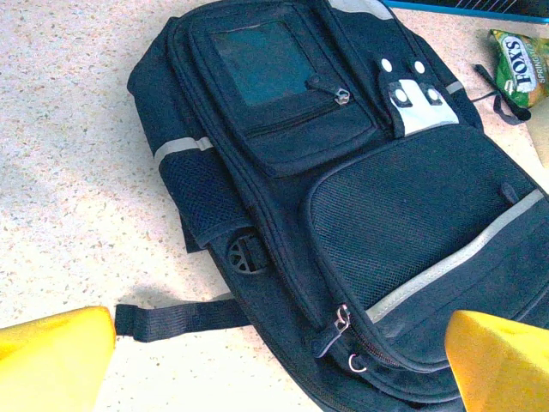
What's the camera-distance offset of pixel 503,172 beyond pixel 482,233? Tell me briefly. Close to 4.5 centimeters.
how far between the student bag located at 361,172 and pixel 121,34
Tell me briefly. Roughly 30.5 centimeters.
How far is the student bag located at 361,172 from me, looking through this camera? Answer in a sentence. It's roughly 26.3 centimeters from the lens.
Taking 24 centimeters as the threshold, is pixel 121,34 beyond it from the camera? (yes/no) yes
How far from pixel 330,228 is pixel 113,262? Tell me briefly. ~19.0 centimeters
